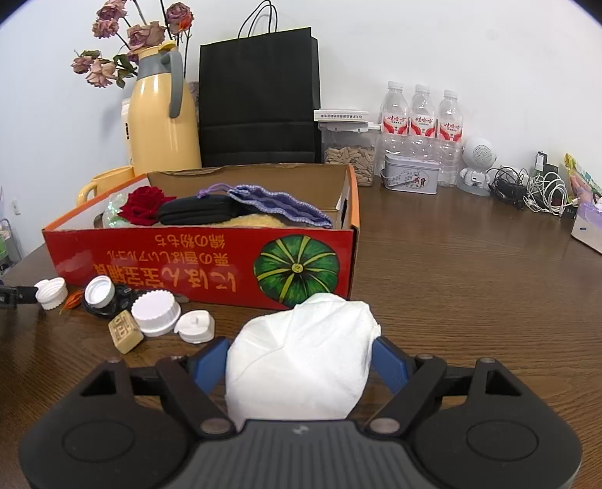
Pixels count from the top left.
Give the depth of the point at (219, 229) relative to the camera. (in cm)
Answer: 18.9 cm.
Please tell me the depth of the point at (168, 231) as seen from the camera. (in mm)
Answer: 196 mm.
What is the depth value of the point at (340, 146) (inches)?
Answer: 21.0 in.
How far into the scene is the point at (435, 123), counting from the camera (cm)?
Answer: 54.0 cm.
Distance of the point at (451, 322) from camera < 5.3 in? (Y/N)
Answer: N.
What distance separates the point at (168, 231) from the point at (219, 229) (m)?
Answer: 0.043 m.
